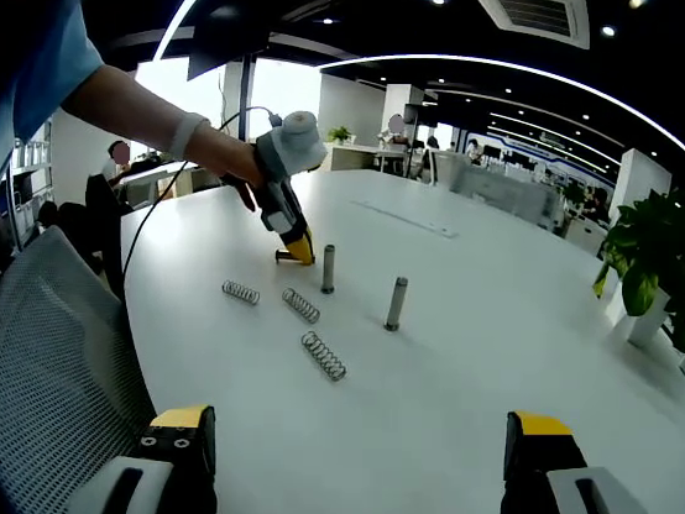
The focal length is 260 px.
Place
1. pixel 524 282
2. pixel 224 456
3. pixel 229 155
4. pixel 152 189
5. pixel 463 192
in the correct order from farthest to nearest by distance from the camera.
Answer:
pixel 152 189 > pixel 463 192 > pixel 524 282 > pixel 229 155 > pixel 224 456

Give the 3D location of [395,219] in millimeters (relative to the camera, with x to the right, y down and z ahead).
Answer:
(121, -89, 600)

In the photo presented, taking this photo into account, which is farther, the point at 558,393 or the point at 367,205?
the point at 367,205

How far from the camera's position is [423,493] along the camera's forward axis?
11.2 cm

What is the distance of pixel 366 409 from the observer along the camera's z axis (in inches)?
6.93

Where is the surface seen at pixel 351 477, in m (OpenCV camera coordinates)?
(0.005, 0.141, 0.125)

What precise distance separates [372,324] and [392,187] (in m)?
0.784

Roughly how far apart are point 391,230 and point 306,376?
15.09 inches

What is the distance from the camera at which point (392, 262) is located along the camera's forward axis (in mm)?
399

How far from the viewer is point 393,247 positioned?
451mm

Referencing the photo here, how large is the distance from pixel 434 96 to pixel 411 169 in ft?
7.528

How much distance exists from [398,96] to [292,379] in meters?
5.437

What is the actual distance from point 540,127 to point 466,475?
644.5cm

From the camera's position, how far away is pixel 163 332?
223mm

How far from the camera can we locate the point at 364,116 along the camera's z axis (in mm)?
5069

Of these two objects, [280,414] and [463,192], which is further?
[463,192]

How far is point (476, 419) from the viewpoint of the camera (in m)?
0.164

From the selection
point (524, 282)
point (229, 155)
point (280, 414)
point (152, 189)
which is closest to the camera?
point (280, 414)

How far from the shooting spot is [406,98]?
14.019 feet

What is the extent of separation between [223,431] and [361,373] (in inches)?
4.93

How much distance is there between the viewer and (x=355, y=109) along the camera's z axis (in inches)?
192.77

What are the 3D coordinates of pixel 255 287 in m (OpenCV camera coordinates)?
(-0.109, 0.036, 0.313)

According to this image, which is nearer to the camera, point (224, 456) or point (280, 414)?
point (224, 456)
